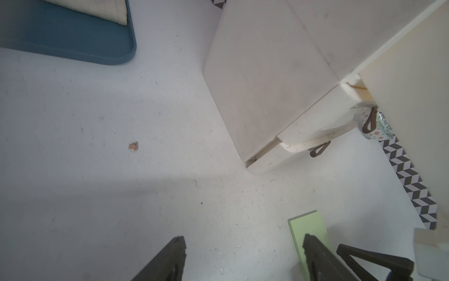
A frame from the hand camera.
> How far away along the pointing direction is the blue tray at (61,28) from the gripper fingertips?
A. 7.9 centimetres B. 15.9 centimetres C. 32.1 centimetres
B
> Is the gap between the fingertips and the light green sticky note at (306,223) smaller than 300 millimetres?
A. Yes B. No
A
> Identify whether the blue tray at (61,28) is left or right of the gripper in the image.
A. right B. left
B
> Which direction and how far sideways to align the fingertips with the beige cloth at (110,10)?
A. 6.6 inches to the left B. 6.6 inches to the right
A
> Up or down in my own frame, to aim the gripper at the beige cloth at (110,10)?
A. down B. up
B
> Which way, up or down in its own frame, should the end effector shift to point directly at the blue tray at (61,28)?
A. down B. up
B
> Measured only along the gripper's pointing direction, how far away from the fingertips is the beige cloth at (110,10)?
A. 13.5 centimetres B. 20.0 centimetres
B
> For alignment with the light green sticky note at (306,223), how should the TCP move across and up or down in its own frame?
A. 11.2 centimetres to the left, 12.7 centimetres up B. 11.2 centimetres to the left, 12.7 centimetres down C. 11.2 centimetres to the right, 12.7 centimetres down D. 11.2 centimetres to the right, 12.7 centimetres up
C
